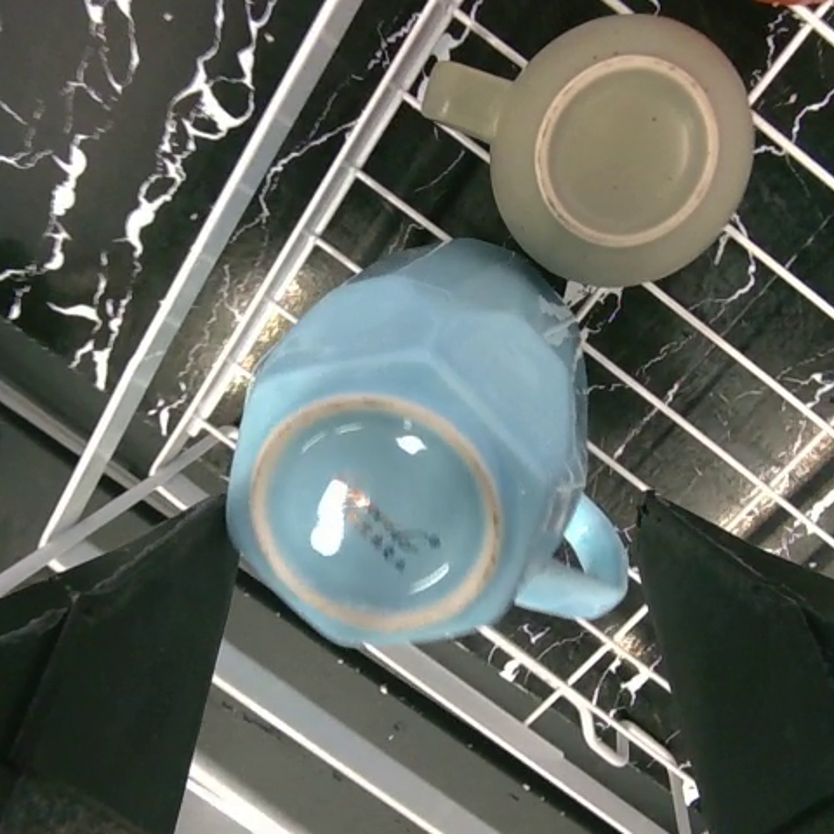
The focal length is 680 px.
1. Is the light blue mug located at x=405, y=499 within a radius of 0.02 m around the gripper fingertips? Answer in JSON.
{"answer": false}
